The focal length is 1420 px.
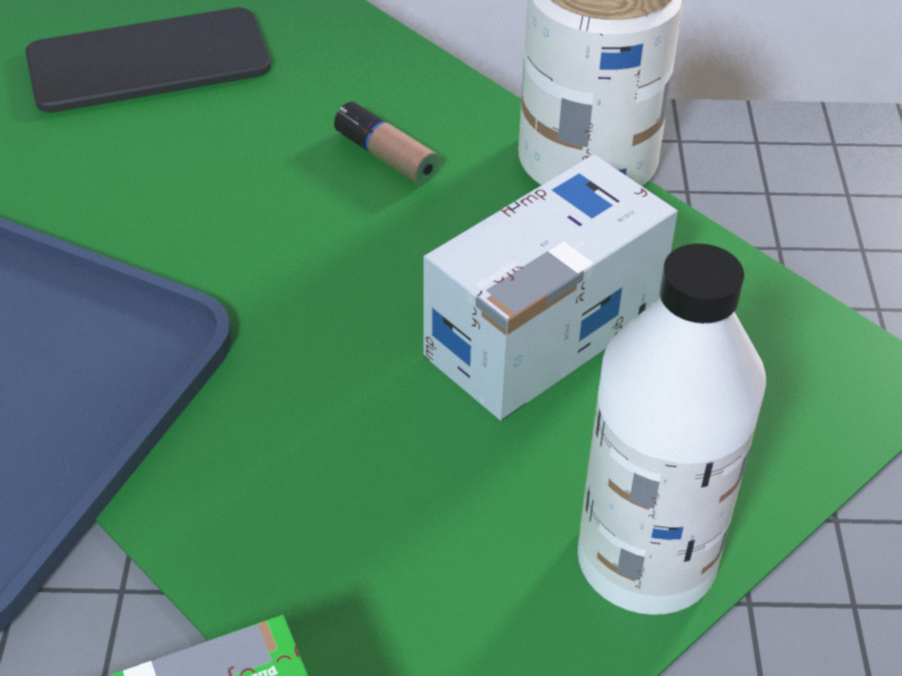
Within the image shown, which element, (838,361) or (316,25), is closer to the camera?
(838,361)

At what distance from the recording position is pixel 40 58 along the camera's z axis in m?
0.909

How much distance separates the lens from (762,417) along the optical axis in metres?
0.720

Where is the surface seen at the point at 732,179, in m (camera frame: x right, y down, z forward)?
(0.170, -0.096, 0.853)

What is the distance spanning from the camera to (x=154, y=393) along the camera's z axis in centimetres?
72.3

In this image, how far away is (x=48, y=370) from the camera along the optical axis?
2.403 feet

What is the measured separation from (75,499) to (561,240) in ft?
0.875

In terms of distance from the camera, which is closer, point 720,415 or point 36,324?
point 720,415

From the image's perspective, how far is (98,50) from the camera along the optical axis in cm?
91.6

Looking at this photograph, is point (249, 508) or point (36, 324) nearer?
point (249, 508)

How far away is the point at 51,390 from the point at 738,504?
0.349 metres

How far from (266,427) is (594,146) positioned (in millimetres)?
246

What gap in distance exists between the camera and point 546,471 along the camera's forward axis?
695mm

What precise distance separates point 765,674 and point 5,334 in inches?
16.63

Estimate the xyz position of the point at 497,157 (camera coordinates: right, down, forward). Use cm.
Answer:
(2.8, -11.0, 86.0)

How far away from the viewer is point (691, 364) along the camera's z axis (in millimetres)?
538

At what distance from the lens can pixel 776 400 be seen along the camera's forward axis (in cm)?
72.8
